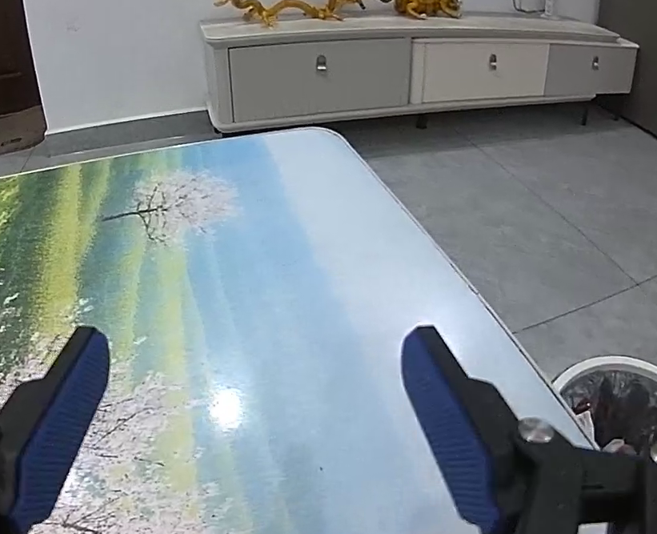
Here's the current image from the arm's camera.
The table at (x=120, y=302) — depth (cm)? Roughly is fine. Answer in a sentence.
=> The table at (x=120, y=302) appears at a camera distance of 32 cm.
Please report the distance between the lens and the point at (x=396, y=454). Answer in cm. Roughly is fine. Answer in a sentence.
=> Measured from the camera, the point at (x=396, y=454) is 24 cm away.
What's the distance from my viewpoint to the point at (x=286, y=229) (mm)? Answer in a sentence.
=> Relative to the camera, the point at (x=286, y=229) sits at a depth of 391 mm.
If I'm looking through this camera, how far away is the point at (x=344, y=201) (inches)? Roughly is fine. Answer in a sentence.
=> From the viewpoint of this photo, the point at (x=344, y=201) is 17 in away.
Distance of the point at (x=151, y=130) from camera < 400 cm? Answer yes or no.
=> Yes
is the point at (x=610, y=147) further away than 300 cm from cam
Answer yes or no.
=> No
